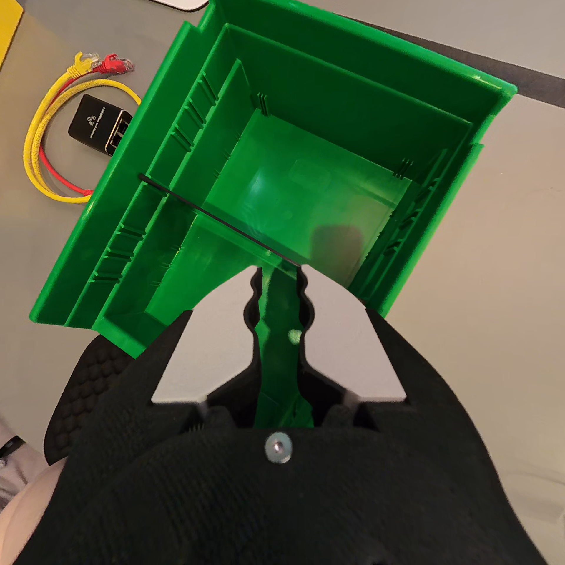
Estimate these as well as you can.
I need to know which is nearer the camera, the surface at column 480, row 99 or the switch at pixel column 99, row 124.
surface at column 480, row 99

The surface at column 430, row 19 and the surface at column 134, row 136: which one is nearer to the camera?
surface at column 134, row 136

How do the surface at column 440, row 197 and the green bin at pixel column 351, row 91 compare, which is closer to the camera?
surface at column 440, row 197

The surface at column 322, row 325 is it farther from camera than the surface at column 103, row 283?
no

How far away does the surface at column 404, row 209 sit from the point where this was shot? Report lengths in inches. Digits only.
7.9

